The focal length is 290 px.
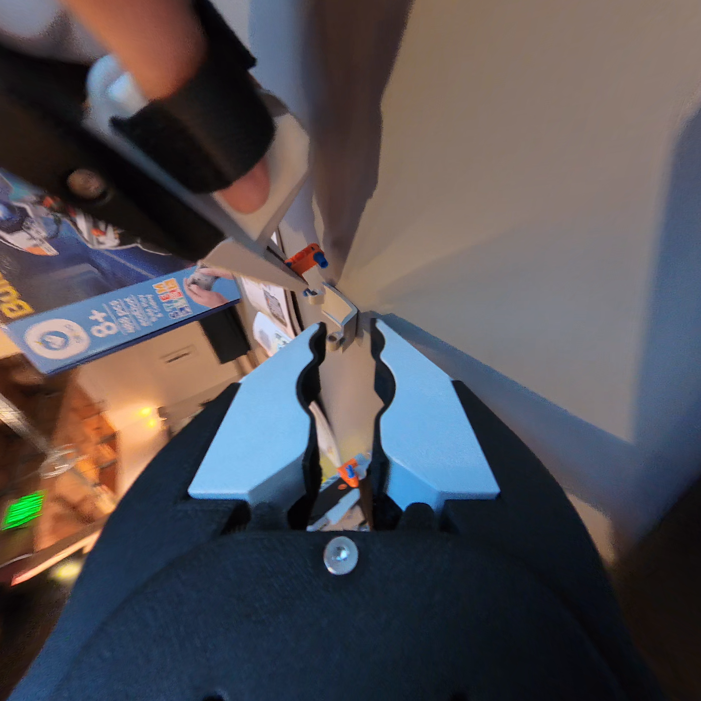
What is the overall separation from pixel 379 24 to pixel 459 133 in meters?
0.04

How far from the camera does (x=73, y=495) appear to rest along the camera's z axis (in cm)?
455.1

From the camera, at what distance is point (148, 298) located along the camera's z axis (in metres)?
0.34

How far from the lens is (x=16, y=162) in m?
0.06

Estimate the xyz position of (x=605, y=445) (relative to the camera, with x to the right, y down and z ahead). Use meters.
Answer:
(0.074, 0.027, 0.085)

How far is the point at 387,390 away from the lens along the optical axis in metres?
0.10

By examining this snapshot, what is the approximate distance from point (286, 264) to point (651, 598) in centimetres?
17.2

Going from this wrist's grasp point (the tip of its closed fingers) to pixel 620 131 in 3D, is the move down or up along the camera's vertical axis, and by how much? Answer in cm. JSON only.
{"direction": "up", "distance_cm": 2.8}

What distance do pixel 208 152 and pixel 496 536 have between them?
0.11 m

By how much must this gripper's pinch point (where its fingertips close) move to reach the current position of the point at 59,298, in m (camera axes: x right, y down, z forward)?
(-0.291, -0.038, 0.142)

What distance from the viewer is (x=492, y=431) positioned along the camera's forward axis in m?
0.08

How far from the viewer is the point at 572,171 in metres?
0.07

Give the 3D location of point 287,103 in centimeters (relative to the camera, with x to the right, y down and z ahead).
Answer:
(-2.9, -11.5, 13.7)

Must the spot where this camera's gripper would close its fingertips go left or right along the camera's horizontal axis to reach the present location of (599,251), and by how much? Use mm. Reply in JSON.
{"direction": "right", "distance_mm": 57}

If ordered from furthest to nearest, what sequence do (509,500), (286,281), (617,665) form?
(286,281) > (509,500) > (617,665)

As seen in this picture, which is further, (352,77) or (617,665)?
(352,77)

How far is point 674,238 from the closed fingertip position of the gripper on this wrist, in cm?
11.5

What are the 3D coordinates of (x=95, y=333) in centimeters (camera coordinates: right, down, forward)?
(-28.2, -1.8, 32.4)

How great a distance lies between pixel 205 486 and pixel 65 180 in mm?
77

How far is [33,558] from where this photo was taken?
274.2 centimetres

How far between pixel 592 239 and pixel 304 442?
0.273ft

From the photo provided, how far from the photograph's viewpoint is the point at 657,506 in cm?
8.1

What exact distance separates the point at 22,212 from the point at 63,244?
3.3 cm

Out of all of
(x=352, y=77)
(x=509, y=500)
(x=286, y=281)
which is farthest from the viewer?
(x=286, y=281)

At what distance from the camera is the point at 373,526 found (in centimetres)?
22.3

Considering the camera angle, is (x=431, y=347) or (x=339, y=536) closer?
(x=339, y=536)
